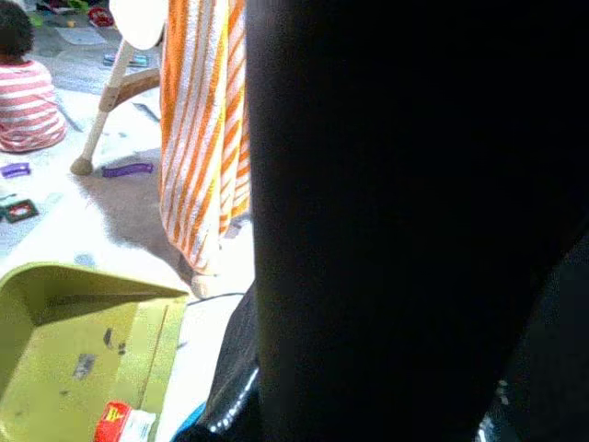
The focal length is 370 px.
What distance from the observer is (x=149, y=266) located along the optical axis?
1.004 metres

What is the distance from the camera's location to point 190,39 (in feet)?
2.312

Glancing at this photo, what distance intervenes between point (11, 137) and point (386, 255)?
1.488 meters

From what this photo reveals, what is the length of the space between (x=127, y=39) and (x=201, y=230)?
0.455 meters

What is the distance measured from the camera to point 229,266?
1039mm

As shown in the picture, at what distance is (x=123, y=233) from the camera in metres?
1.074

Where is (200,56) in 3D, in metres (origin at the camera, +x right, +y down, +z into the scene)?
(-0.184, -0.307, 0.715)

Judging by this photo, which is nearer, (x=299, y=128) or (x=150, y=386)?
(x=299, y=128)

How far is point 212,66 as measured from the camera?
2.363ft

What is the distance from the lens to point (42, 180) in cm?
118.3

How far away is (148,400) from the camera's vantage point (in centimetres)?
56.5

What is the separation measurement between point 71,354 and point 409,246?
2.277 ft

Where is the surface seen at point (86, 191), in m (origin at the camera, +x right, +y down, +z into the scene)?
(-0.665, -0.079, 1.177)

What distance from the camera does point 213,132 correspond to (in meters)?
0.789

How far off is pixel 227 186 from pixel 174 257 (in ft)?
0.925

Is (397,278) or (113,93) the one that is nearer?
(397,278)

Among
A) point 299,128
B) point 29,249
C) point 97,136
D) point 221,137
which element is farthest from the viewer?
point 97,136

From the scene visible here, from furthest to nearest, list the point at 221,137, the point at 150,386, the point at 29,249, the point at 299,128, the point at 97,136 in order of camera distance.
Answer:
the point at 97,136 > the point at 29,249 > the point at 221,137 > the point at 150,386 > the point at 299,128

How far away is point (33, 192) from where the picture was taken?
113.5 centimetres

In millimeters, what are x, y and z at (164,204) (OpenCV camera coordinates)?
(-331, -28, 937)

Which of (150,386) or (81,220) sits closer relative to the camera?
(150,386)

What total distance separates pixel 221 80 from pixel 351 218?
2.485 ft

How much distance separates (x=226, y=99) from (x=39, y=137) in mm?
856
